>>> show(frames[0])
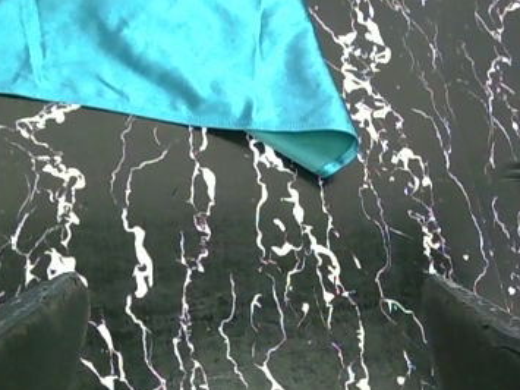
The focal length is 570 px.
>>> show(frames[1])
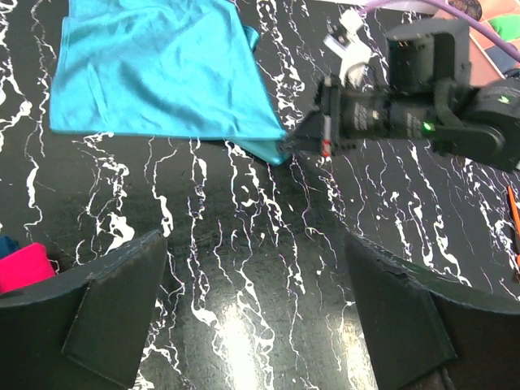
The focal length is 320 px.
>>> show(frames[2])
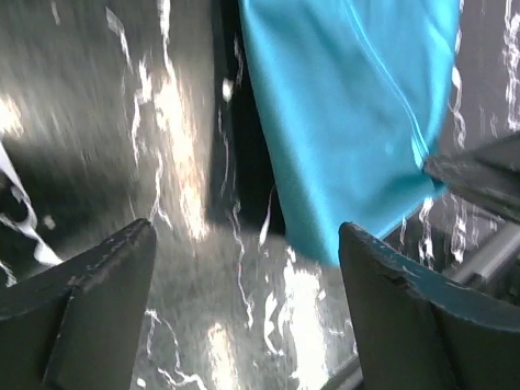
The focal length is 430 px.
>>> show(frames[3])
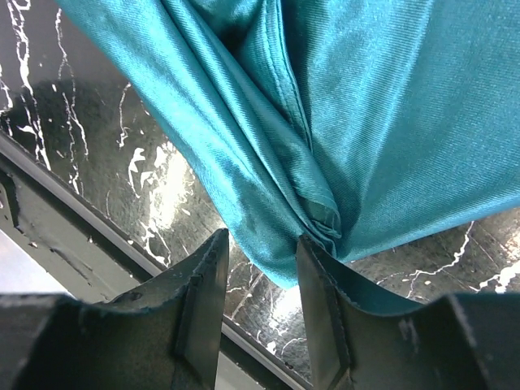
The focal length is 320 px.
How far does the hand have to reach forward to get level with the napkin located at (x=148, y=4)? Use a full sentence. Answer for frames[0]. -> Depth-wise, along the approach, the napkin located at (x=148, y=4) lies in front of the fingers by 36.1 cm.
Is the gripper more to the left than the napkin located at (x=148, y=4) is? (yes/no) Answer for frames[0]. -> no
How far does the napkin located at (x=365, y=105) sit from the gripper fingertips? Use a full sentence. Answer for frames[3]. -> From the fingertips, the distance to the napkin located at (x=365, y=105) comes to 7.4 cm.
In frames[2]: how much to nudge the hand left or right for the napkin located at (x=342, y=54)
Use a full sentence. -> Taken left-right from the claw, the napkin located at (x=342, y=54) is located 4.9 cm right.
